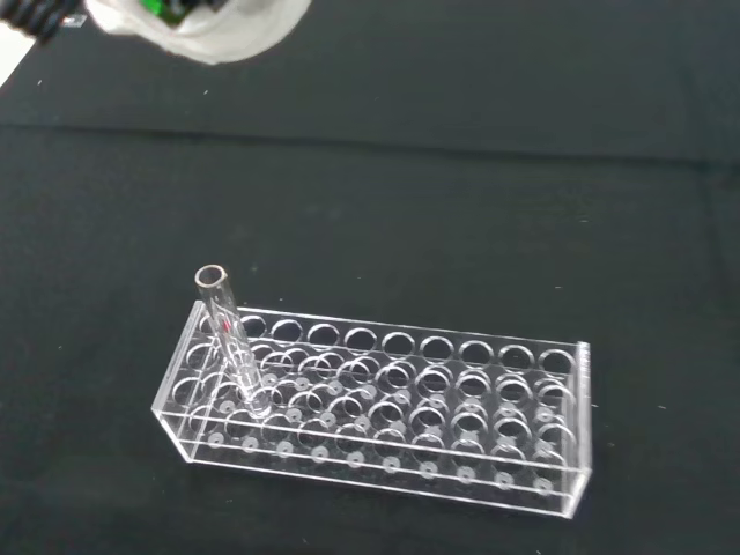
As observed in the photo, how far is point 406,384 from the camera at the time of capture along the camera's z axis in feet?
1.611

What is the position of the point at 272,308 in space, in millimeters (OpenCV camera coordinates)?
(-78, 23, 546)

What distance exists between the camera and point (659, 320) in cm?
51.8

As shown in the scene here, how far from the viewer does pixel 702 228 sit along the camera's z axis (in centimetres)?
57.0

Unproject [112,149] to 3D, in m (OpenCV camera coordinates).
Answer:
(-0.246, -0.122, 0.672)

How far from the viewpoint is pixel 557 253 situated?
0.562m

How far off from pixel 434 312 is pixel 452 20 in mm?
392

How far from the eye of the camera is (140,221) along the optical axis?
24.08 inches

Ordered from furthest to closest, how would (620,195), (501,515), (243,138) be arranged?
(243,138), (620,195), (501,515)

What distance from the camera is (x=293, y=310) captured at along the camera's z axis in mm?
542

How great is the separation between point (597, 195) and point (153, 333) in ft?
1.239

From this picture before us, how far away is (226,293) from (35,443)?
8.20 inches

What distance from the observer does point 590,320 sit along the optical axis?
0.522 m

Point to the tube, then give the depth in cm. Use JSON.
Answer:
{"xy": [231, 341], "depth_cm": 41.2}

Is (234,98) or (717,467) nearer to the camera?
(717,467)

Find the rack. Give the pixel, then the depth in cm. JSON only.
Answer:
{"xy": [382, 405], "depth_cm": 48.2}

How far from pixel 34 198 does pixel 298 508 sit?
385 millimetres

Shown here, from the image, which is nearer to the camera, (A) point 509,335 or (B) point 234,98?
(A) point 509,335

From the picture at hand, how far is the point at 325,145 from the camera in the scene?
0.659m
